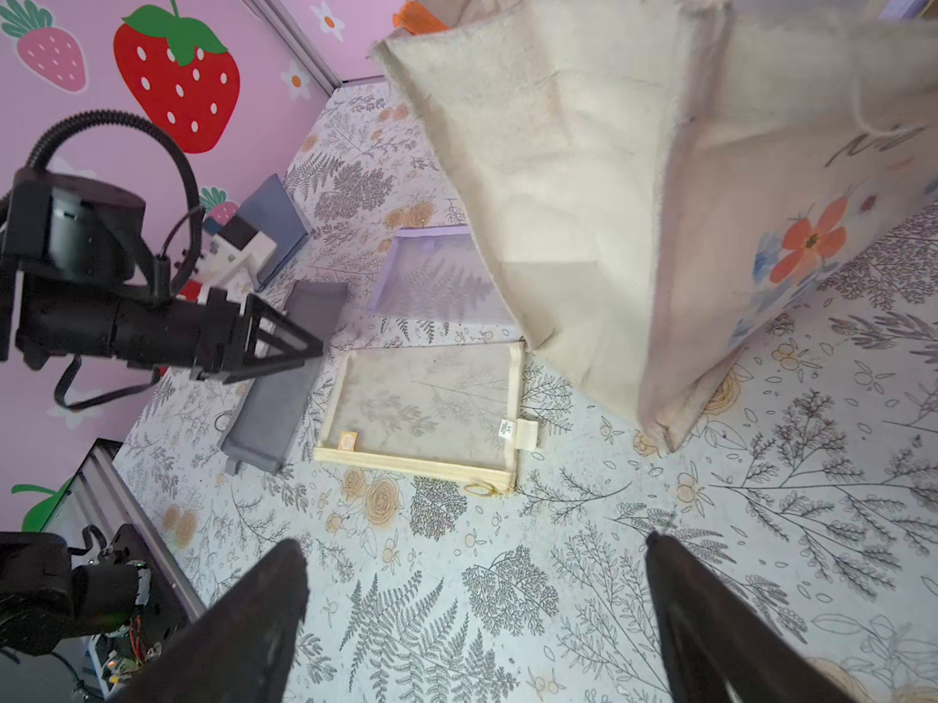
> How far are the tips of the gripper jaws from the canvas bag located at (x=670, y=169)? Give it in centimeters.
12.9 centimeters.
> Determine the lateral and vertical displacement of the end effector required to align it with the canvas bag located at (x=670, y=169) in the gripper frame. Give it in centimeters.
6.5 centimeters right, then 7.3 centimeters up.
